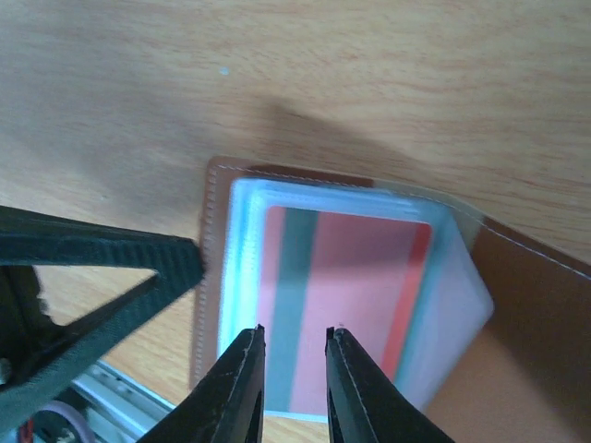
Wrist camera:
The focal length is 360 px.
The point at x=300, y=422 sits 18 cm from the camera.
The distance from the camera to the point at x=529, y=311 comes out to 12 cm.
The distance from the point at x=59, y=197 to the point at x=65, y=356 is 16 cm.
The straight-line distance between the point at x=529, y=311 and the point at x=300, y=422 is 12 cm.
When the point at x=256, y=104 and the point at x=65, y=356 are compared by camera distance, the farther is the point at x=256, y=104.
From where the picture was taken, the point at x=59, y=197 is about 24 cm away.
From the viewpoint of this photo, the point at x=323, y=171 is 14 cm away.
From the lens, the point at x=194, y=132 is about 17 cm away.
